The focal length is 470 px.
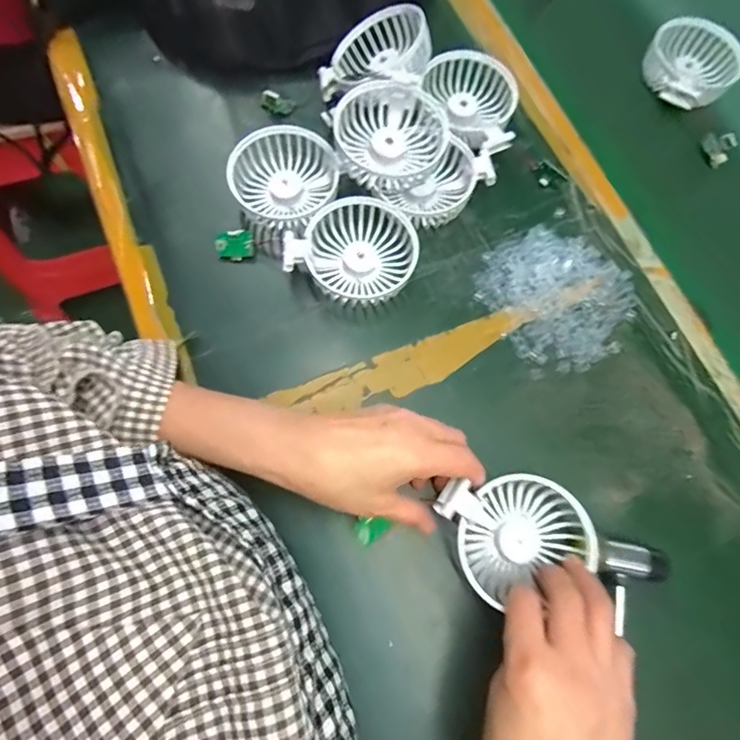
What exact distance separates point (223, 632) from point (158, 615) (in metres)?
0.029

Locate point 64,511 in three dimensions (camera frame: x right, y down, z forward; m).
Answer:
(-0.124, 0.057, 0.190)

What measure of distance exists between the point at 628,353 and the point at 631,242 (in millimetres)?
108

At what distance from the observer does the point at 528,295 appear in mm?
390

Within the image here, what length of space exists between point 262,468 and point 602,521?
0.255 m

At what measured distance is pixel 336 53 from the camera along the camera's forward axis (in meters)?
0.438

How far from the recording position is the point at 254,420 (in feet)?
0.950

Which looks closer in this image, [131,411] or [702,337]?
[131,411]

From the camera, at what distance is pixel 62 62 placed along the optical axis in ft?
1.484

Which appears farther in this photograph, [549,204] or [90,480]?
[549,204]

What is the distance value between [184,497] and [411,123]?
0.348 metres

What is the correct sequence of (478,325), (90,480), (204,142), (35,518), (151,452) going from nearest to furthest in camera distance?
1. (35,518)
2. (90,480)
3. (151,452)
4. (478,325)
5. (204,142)

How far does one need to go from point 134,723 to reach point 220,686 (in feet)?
0.113

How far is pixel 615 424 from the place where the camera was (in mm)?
374

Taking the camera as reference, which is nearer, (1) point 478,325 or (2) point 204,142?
(1) point 478,325

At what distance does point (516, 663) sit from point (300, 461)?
16.0 centimetres

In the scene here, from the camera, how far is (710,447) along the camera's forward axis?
36.5 centimetres

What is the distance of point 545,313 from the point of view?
39.0 centimetres

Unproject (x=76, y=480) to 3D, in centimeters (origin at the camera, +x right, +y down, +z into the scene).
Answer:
(-12.5, 4.7, 20.0)

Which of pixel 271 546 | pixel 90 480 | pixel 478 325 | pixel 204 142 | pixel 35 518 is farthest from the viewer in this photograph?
pixel 204 142

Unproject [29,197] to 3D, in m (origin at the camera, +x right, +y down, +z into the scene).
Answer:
(-0.844, -0.426, 1.162)

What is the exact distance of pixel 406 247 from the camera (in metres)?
0.401

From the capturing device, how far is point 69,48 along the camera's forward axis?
17.86 inches
